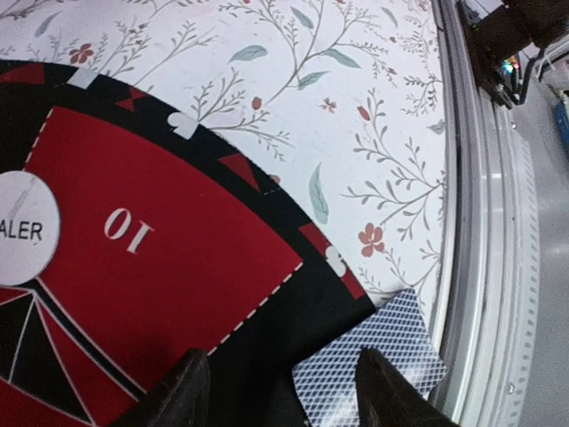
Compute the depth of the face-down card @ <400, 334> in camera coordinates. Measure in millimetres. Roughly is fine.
around 141 millimetres
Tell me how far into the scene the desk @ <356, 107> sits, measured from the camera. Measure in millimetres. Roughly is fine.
around 177 millimetres
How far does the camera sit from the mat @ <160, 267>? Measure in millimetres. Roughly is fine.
around 112 millimetres
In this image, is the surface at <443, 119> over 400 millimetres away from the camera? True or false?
false
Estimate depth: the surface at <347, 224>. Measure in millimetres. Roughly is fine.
around 153 millimetres
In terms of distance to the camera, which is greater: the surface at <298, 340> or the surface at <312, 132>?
the surface at <312, 132>
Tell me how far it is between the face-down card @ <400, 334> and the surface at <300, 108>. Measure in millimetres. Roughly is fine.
around 132 millimetres
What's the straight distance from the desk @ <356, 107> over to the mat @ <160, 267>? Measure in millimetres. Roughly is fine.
around 143 millimetres
